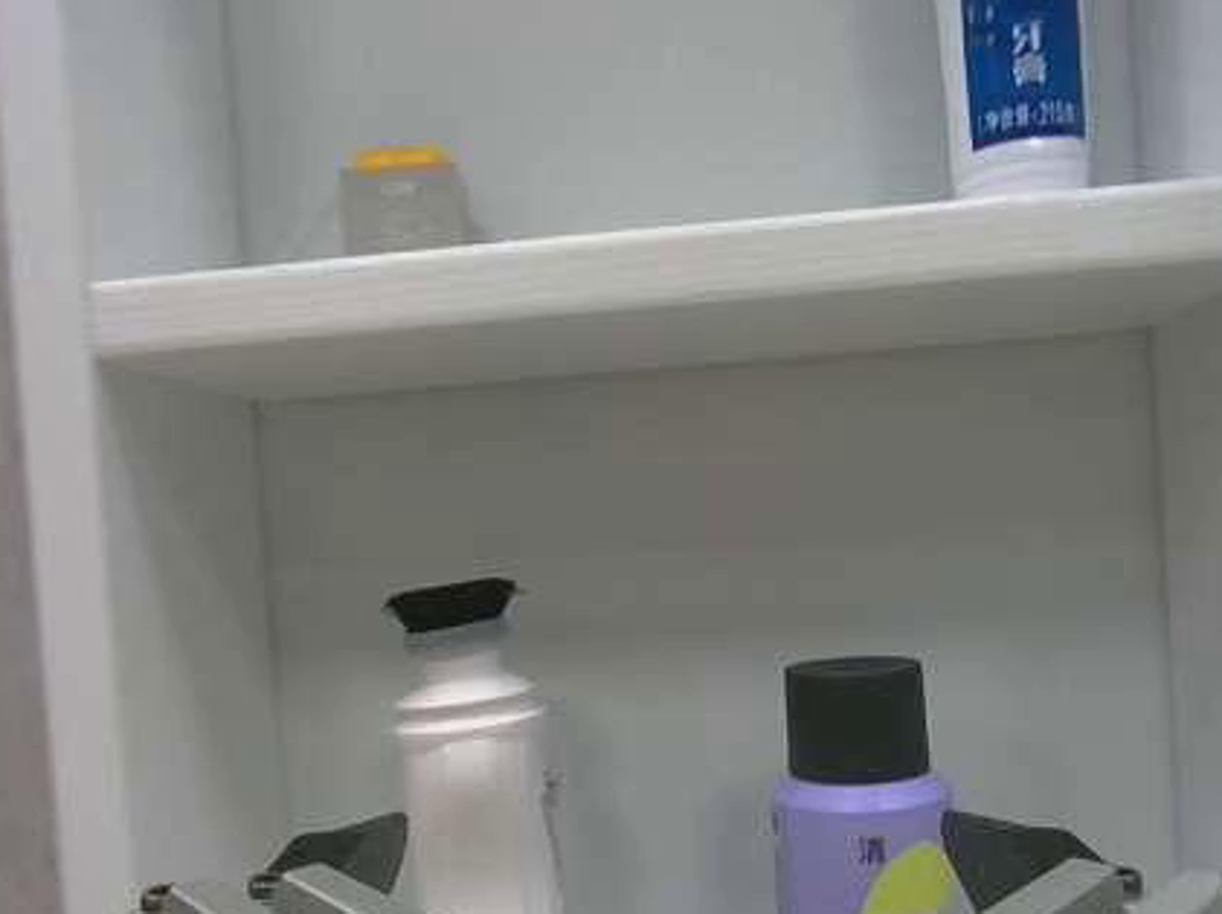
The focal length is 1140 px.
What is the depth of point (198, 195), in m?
0.309
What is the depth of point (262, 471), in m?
0.347
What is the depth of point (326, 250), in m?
0.329
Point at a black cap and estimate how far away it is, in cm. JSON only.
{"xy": [857, 723], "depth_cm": 26.6}
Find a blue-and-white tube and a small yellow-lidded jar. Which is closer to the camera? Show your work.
Blue-and-white tube: pixel (1020, 21), depth ~ 27.4 cm
Small yellow-lidded jar: pixel (402, 201), depth ~ 30.9 cm
Compare the depths: 27.4 < 30.9
Answer: blue-and-white tube
